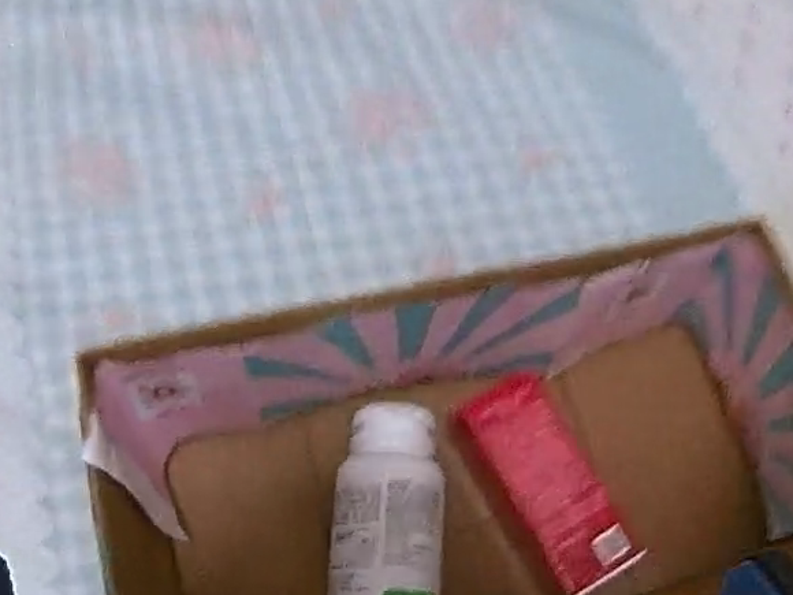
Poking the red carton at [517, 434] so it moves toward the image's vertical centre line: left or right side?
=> right
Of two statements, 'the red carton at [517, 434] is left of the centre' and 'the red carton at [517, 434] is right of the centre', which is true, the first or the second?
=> the second
